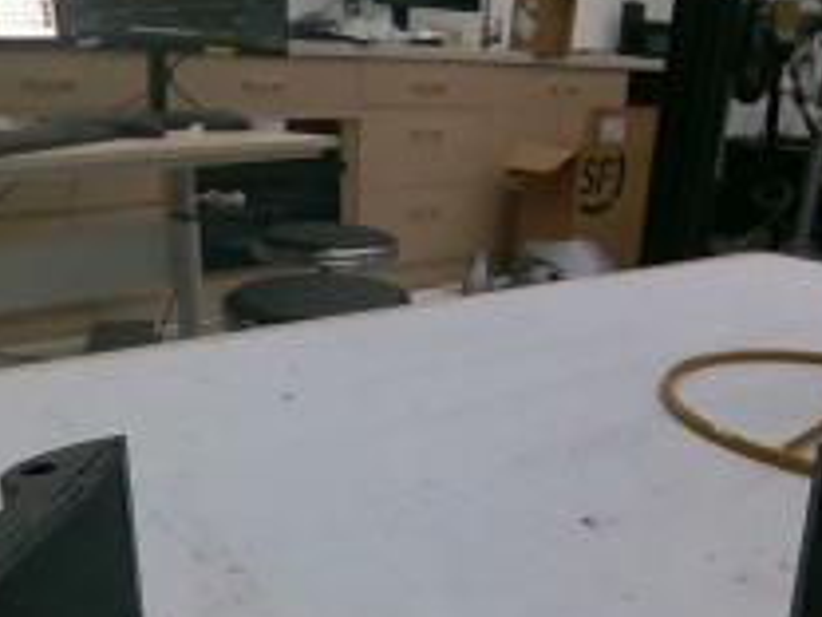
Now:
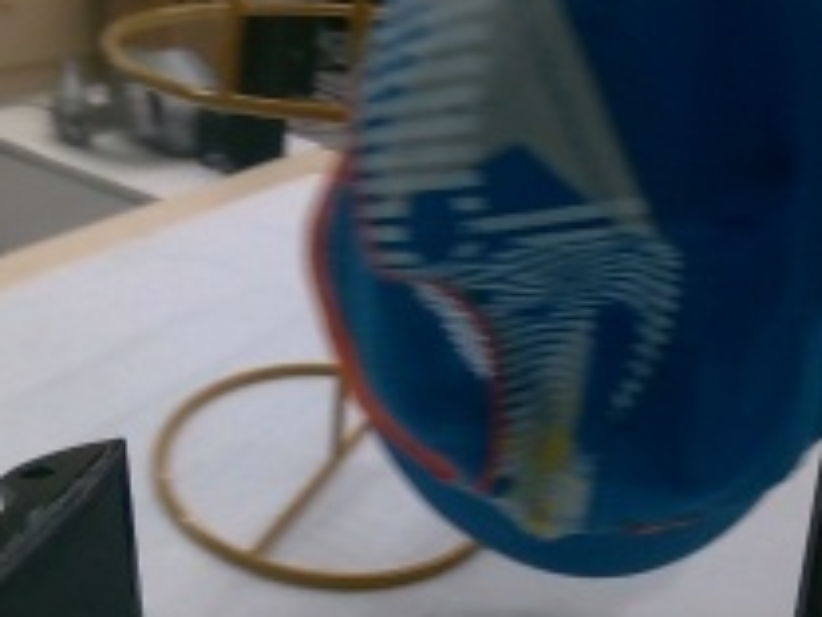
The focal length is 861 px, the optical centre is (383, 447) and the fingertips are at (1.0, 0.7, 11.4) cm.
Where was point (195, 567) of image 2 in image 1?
[722, 458]
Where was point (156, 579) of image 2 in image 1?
[683, 461]
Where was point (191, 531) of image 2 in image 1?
[715, 437]
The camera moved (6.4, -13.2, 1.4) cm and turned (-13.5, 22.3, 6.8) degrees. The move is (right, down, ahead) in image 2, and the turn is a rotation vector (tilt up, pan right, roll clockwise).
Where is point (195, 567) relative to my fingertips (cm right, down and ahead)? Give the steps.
Match in image 1: (722, 458)
Lens distortion: small
Corrected for the turn = (722, 458) rotated by (13.5, -22.3, -6.8) degrees = (361, 237)
Parallax in y = 237 - 567 = -330 px
Pixels from centre = 237 - 447 = -210 px
Depth = (focal length × move down - pixels from centre × move ahead) / parallax = (861 × (-13.2) - (-210) × 1.4) / (-330) = (-11365.2 - (-294)) / (-330) = -11071.2 / (-330) = 33.5 cm
Right of the camera = (x - centre x) × depth / focal length = (195 - 383) × 33.5 / 861 = -7.3 cm
Down from the camera = (y - centre y) × depth / focal length = (567 - 447) × 33.5 / 861 = 4.7 cm
From the fingertips = (right, down, depth) - fingertips = (-7.3, 4.7, 33.5) - (1.0, 0.7, 11.4) = (-8.3, 4.0, 22.1) cm
Would closing now pinch that exact spot? no
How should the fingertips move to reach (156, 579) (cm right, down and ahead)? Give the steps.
Match in image 1: (683, 461)
Lens distortion: small
Corrected for the turn = (683, 461) rotated by (13.5, -22.3, -6.8) degrees = (326, 243)
Parallax in y = 243 - 579 = -336 px
Pixels from centre = 243 - 447 = -204 px
Depth = (focal length × move down - pixels from centre × move ahead) / parallax = (861 × (-13.2) - (-204) × 1.4) / (-336) = (-11365.2 - (-285.6)) / (-336) = -11079.6 / (-336) = 33.0 cm
Right of the camera = (x - centre x) × depth / focal length = (156 - 383) × 33.0 / 861 = -8.7 cm
Down from the camera = (y - centre y) × depth / focal length = (579 - 447) × 33.0 / 861 = 5.1 cm
From the fingertips = (right, down, depth) - fingertips = (-8.7, 5.1, 33.0) - (1.0, 0.7, 11.4) = (-9.7, 4.4, 21.6) cm
Would closing now pinch that exact spot? no
